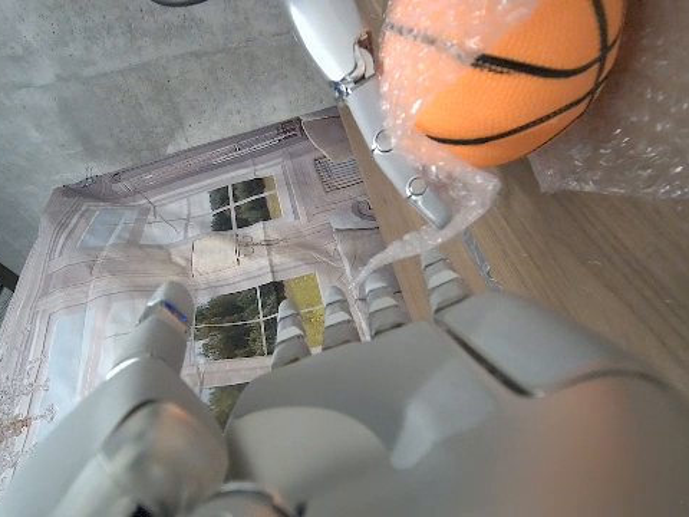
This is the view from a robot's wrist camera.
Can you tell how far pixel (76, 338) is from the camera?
It's 51.7 centimetres away.
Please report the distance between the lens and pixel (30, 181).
The camera is 99.0 centimetres from pixel (30, 181).
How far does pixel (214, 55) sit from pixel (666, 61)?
It comes to 102.2 centimetres.
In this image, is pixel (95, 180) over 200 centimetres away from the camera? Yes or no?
No.
